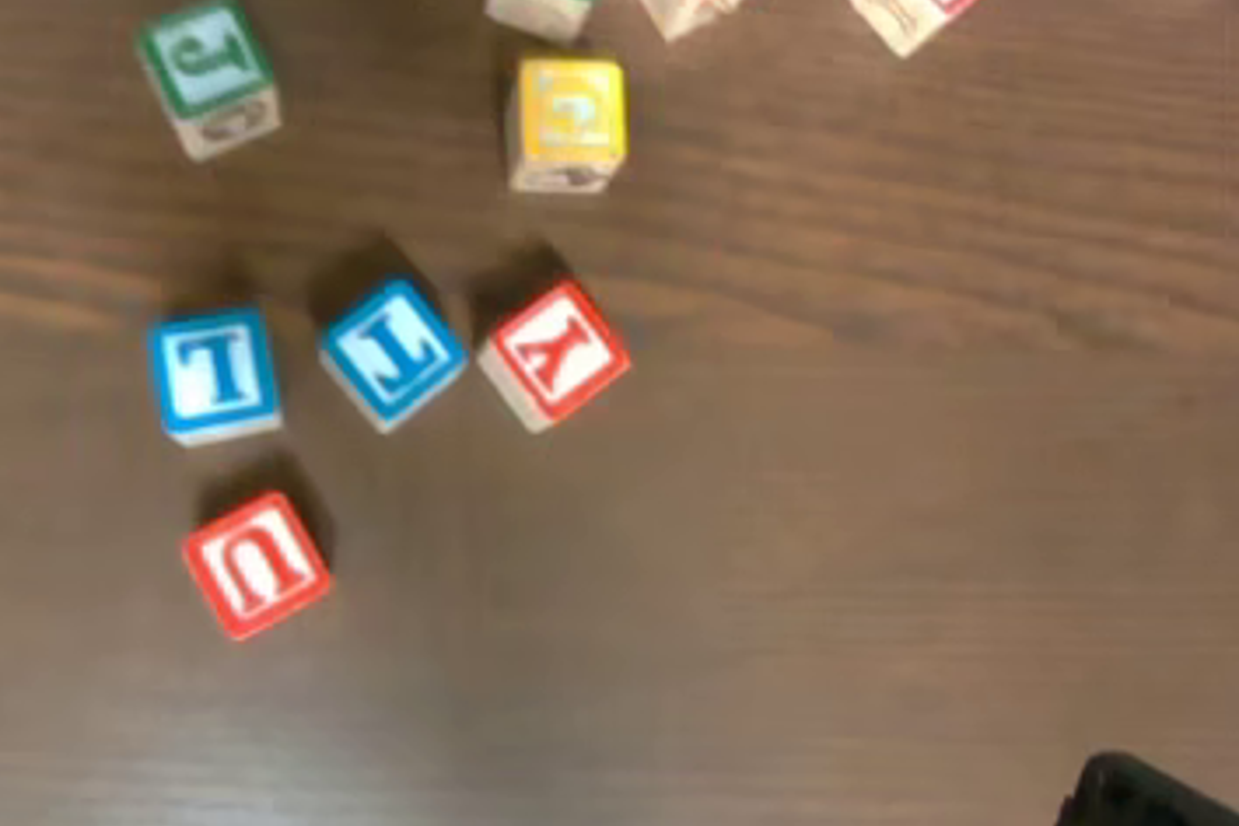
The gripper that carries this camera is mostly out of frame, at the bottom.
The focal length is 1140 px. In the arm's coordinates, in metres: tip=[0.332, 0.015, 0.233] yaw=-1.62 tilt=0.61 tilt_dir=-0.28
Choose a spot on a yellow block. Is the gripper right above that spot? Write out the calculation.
Yellow block: at (572, 85)
Where the gripper would land: (368, 645)
Gap right in the image ~ 0.053 m
Gap up in the image ~ 0.163 m
Image right, in the arm's axes = (cos(yaw), sin(yaw)) = (cos(-1.62), sin(-1.62)) = (-0.049, -0.999)
Image up, in the arm's axes = (-sin(yaw), cos(yaw)) = (0.999, -0.049)
Move = gap right * image right + gap up * image up = 0.053 * (-0.049, -0.999) + 0.163 * (0.999, -0.049) = (0.160, -0.061) m
Goal = tip + move = (0.332, 0.015) + (0.160, -0.061) = (0.492, -0.046) m
Distance to move = sqrt(0.160**2 + (-0.061)**2) = 0.171 m
Lined up (within 0.02 m)? 0.171 >= 0.02, so no
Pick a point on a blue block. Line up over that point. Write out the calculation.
Blue block: at (211, 348)
Where the gripper would land: (368, 645)
Gap right in the image ~ -0.046 m
Gap up in the image ~ 0.081 m
Image right, in the arm's axes = (cos(yaw), sin(yaw)) = (cos(-1.62), sin(-1.62)) = (-0.049, -0.999)
Image up, in the arm's axes = (-sin(yaw), cos(yaw)) = (0.999, -0.049)
Move = gap right * image right + gap up * image up = -0.046 * (-0.049, -0.999) + 0.081 * (0.999, -0.049) = (0.083, 0.042) m
Goal = tip + move = (0.332, 0.015) + (0.083, 0.042) = (0.415, 0.057) m
Distance to move = sqrt(0.083**2 + 0.042**2) = 0.093 m
Lined up already (within 0.02 m)? 0.093 >= 0.02, so no
